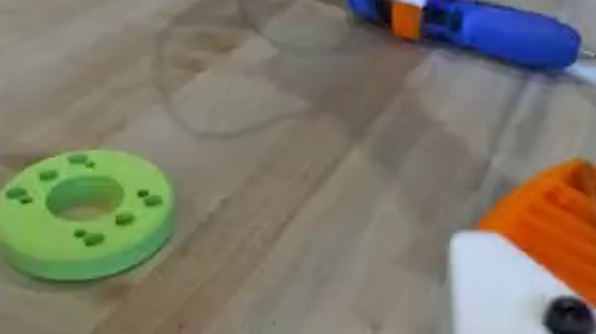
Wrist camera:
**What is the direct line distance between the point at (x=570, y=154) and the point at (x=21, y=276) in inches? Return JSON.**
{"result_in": 14.4}

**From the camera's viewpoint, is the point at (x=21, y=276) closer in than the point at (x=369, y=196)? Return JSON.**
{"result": true}

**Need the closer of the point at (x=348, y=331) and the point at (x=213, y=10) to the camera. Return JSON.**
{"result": "point at (x=348, y=331)"}

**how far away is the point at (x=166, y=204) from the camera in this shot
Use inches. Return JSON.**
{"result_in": 15.7}

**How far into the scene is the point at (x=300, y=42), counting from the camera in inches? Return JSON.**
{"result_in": 23.8}

